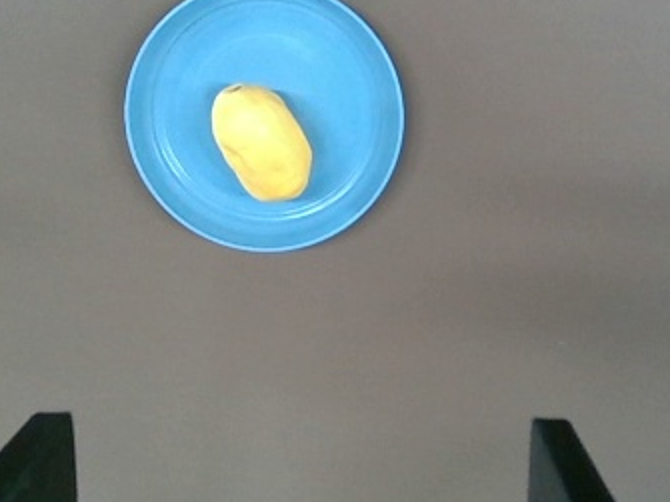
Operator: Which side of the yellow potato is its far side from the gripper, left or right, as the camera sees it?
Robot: Left.
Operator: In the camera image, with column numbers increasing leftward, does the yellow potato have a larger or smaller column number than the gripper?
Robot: Larger.
